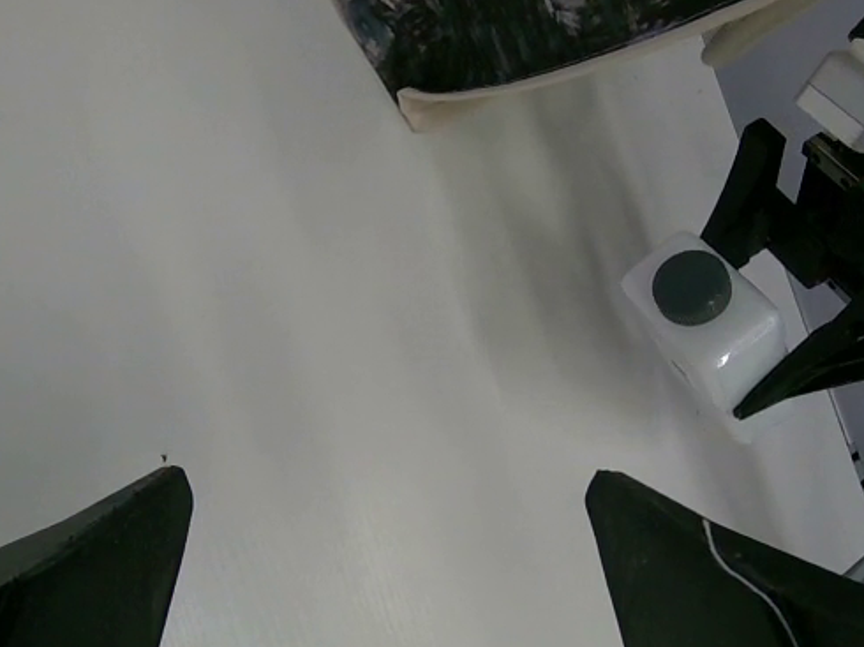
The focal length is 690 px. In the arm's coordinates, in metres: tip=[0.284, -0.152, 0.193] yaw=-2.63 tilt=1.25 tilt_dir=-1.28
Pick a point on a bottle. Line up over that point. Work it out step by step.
Bottle: pixel (709, 334)
Going straight down, the gripper lands at: (158, 555)
Gap right in the picture ≈ 0.230 m
Gap up in the picture ≈ 0.117 m
Picture right, in the arm's axes = (cos(yaw), sin(yaw)) = (cos(-2.63), sin(-2.63)) = (-0.872, -0.490)
Picture up, in the arm's axes = (-sin(yaw), cos(yaw)) = (0.490, -0.872)
Move = gap right × picture right + gap up × picture up = 0.230 × (-0.872, -0.490) + 0.117 × (0.490, -0.872) = (-0.143, -0.215) m
New position = tip + move = (0.284, -0.152) + (-0.143, -0.215) = (0.141, -0.367) m
Length of the move = √((-0.143)² + (-0.215)²) = 0.258 m
Lined up to begin with (within 0.02 m)? 0.258 ≥ 0.02, so no
